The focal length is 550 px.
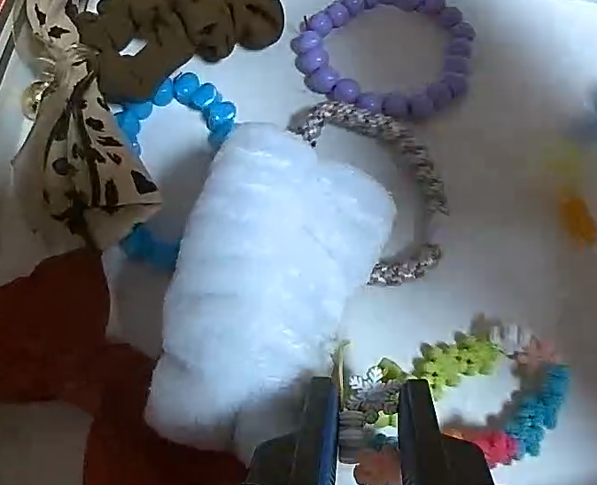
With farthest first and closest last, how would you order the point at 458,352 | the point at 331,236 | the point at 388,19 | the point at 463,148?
the point at 388,19 → the point at 463,148 → the point at 458,352 → the point at 331,236

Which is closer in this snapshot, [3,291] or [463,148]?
[3,291]

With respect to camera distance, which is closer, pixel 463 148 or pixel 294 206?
pixel 294 206

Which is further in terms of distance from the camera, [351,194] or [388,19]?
[388,19]

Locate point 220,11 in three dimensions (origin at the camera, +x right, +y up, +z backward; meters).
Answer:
(-0.030, 0.083, -0.184)

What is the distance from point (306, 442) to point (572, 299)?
0.116 meters

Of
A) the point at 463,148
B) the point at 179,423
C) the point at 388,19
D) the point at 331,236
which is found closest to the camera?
the point at 179,423

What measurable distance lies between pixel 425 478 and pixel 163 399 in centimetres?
6.0

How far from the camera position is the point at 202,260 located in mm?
120

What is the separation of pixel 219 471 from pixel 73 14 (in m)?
0.159

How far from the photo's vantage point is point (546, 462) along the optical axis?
5.74 inches

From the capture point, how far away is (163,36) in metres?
0.178

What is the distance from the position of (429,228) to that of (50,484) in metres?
0.143

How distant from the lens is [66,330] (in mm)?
136

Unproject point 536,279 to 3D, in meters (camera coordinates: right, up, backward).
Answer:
(0.078, -0.012, -0.167)

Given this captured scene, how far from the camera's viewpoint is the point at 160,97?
0.183 meters

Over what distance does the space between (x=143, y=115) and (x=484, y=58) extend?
0.130m

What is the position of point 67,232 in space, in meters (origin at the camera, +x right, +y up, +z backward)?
(-0.070, 0.003, -0.156)

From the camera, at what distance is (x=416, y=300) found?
0.164 metres

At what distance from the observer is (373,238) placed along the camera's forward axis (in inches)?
5.50

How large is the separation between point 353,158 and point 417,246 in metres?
0.037

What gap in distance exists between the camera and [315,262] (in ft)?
0.426

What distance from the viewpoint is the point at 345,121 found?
18.5 cm
